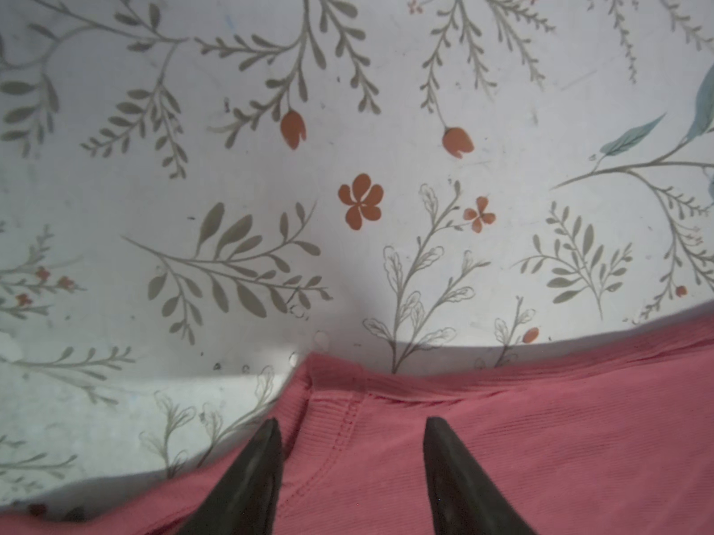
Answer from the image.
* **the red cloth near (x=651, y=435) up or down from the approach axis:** down
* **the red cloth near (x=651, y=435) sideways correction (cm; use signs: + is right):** +15
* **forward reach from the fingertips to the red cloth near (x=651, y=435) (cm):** 3
